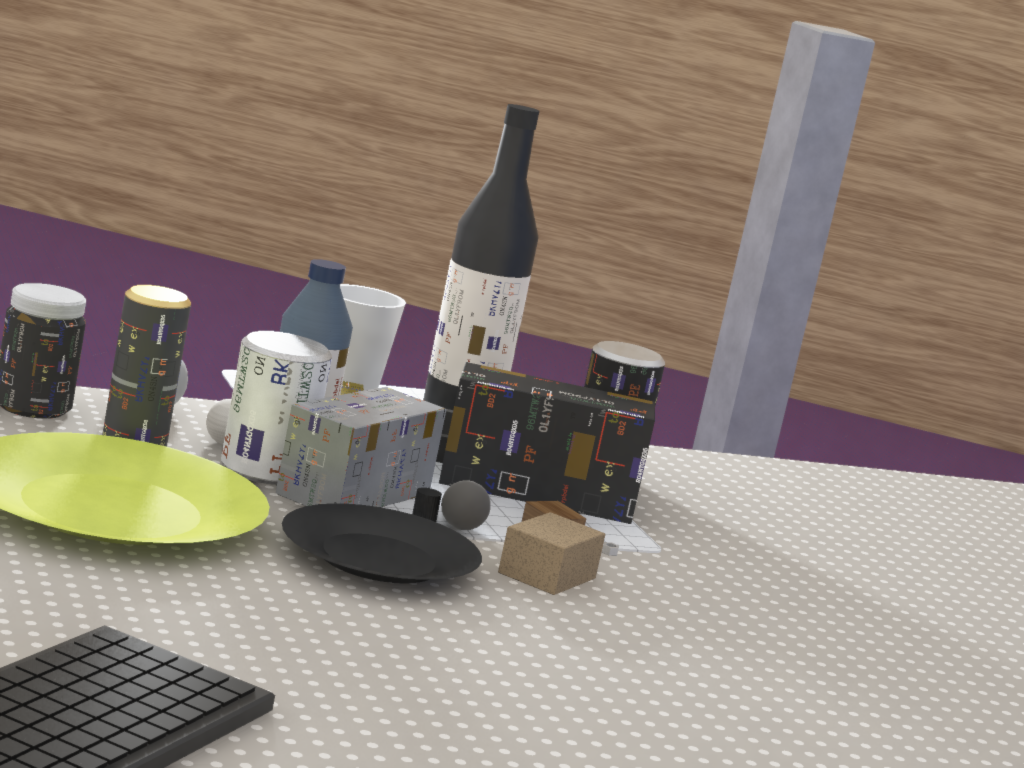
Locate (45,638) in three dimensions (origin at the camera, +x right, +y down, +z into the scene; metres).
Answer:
(-0.295, 0.161, 1.361)

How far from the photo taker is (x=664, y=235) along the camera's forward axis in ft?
17.023

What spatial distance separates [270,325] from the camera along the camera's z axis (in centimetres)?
486.3

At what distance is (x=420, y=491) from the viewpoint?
5.642 feet

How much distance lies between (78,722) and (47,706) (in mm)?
24

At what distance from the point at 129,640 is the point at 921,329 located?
397.6 centimetres

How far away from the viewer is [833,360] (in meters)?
5.173

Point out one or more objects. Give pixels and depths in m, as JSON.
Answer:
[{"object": "plate", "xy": [124, 490], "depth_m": 1.647}, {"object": "bottle", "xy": [488, 267], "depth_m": 1.968}]

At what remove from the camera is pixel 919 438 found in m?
5.078

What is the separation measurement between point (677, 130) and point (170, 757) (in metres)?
4.037

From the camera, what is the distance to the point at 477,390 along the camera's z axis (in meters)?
1.810

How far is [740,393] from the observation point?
3.490 m

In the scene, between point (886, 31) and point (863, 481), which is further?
point (886, 31)

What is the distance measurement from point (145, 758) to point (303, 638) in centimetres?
26.0

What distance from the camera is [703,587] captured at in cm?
171.6

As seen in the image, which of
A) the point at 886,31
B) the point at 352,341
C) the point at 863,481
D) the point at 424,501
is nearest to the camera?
the point at 424,501

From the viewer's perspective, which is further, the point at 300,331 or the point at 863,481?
the point at 863,481

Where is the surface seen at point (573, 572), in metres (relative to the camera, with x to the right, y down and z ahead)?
(0.047, 0.144, 1.644)
